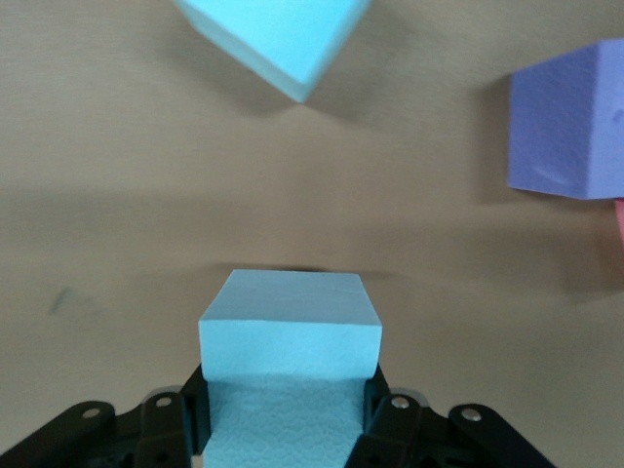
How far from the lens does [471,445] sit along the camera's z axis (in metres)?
0.096

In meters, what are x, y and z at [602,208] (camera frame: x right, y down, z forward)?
(0.162, -0.017, 0.211)

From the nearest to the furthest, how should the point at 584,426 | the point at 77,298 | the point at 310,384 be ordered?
the point at 310,384
the point at 77,298
the point at 584,426

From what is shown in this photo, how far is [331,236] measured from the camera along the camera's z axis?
0.208 metres

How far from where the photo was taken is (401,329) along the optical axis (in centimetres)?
22.3

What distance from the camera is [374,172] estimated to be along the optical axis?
0.202 m

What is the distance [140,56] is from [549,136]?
19.7 cm

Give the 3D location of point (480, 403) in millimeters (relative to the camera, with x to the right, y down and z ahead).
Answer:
(104, 104, 237)

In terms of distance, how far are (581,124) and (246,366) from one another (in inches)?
6.28

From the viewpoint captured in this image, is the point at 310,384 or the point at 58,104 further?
the point at 58,104

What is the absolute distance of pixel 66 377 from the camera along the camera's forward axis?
22.2cm

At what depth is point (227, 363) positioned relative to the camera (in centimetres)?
13.0

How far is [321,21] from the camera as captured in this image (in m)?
0.133

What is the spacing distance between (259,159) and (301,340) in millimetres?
105

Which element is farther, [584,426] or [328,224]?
[584,426]

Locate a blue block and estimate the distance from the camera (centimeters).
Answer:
(290, 323), 12.7 centimeters

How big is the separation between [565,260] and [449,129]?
0.104m

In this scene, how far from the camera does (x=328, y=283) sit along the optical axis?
176 mm
